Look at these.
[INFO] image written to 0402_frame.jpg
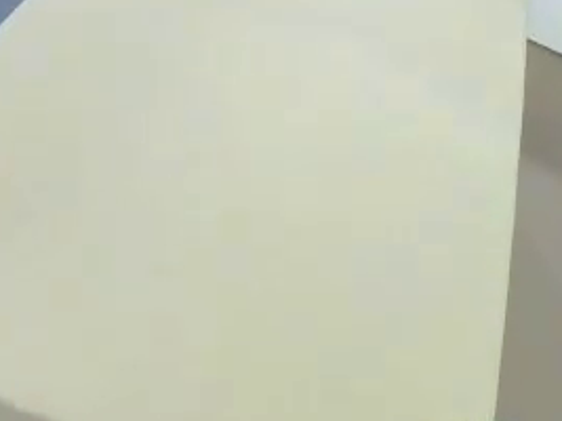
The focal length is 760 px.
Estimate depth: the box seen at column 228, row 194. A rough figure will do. Roughly 248 mm.
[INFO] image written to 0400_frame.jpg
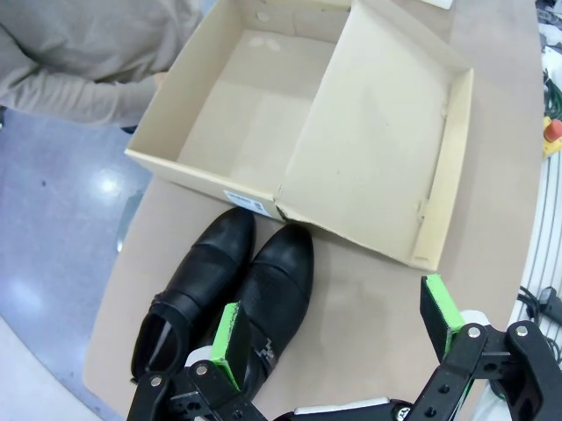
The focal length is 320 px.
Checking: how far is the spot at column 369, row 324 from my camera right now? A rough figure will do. 394 mm, roughly.
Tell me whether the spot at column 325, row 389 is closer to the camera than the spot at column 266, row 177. yep
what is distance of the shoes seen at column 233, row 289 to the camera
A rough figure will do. 395 mm or so.
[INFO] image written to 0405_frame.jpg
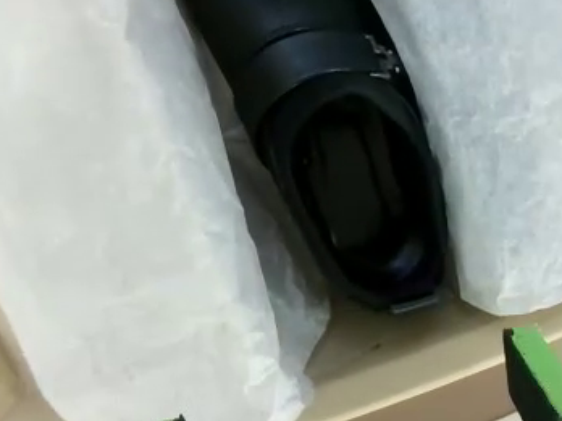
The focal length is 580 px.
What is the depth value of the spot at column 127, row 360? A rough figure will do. Looks like 240 mm.
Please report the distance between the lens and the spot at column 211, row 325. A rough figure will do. 222 mm from the camera.
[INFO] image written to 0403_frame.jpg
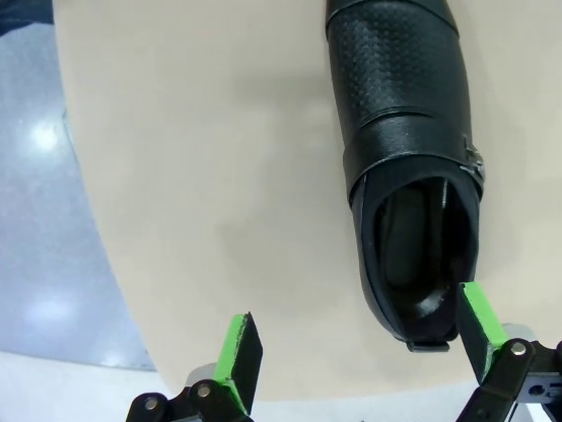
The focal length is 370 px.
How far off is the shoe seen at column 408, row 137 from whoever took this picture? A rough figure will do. Around 168 mm.
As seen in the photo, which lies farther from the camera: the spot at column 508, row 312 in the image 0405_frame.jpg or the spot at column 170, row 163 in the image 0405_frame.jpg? It would be the spot at column 508, row 312 in the image 0405_frame.jpg.
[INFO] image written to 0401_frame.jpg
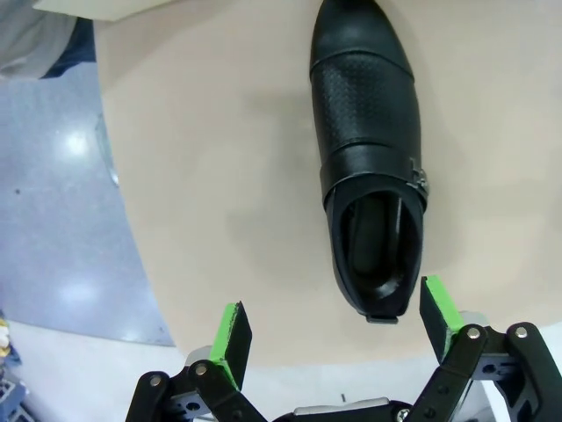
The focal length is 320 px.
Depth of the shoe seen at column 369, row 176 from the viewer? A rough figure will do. Somewhere near 199 mm.
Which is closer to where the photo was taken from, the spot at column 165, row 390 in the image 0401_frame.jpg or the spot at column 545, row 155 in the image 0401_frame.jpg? It's the spot at column 165, row 390 in the image 0401_frame.jpg.
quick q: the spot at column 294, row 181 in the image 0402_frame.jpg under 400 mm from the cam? yep
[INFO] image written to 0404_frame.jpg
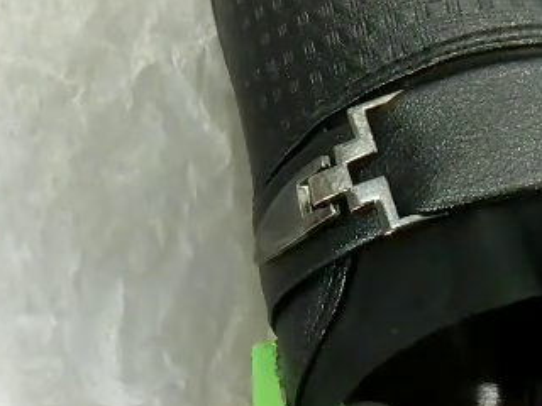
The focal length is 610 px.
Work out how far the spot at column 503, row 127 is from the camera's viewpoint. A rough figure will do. The camera is 99 mm from the spot at column 503, row 127.
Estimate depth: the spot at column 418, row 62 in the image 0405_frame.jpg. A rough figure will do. I'd say 227 mm.
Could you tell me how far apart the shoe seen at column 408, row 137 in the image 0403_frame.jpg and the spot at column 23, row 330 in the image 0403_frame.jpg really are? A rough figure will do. They're about 2310 mm apart.
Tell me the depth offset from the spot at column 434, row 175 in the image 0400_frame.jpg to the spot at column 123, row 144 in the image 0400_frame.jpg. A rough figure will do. 1135 mm more distance.
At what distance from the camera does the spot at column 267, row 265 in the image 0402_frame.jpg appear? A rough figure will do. Roughly 234 mm.
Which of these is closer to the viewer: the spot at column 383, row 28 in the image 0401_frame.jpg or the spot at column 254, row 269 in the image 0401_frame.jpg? The spot at column 383, row 28 in the image 0401_frame.jpg is the nearer one.
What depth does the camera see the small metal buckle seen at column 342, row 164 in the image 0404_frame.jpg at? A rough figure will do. I'd estimate 107 mm.
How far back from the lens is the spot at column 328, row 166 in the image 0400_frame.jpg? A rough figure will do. That's 341 mm.
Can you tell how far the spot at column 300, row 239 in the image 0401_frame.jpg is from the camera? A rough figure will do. Roughly 315 mm.
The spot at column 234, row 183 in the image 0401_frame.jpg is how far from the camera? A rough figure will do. Estimated at 300 mm.
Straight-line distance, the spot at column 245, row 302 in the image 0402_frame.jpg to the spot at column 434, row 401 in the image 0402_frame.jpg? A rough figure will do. Approximately 63 mm.
